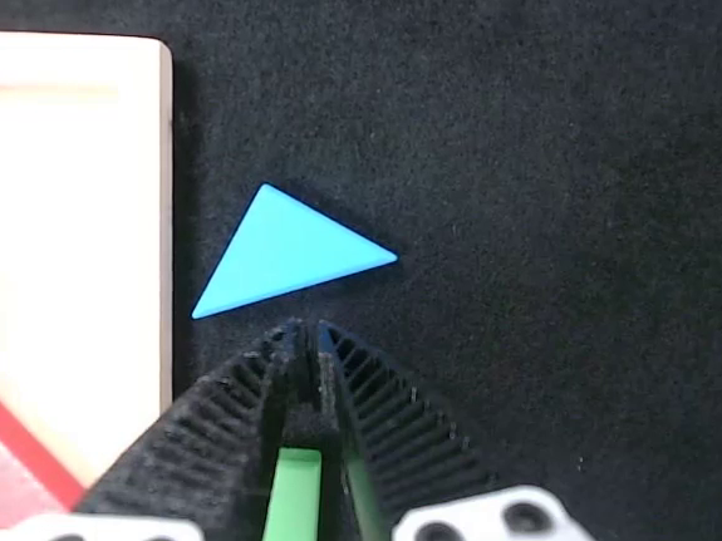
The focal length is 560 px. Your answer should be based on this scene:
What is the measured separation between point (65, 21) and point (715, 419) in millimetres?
180

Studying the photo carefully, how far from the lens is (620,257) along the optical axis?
13.4 cm

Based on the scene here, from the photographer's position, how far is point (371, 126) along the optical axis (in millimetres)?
132

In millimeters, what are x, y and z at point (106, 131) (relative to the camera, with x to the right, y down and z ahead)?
(-58, -32, 132)

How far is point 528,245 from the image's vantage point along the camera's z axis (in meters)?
0.134

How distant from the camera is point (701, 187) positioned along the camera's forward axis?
133mm

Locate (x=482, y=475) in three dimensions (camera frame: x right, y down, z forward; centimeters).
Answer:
(1.9, 3.1, 8.6)

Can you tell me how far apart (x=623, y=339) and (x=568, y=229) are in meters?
0.030

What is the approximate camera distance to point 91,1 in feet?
0.430

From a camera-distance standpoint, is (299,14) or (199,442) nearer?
(199,442)

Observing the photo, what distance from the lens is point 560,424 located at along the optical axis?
0.137 metres

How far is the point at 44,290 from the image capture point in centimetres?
13.5

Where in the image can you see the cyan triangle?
(286,254)

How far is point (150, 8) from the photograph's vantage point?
13.1 centimetres

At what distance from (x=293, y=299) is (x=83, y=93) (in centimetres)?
6.7

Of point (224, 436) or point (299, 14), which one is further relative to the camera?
point (299, 14)

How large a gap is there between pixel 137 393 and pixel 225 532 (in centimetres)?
6.5
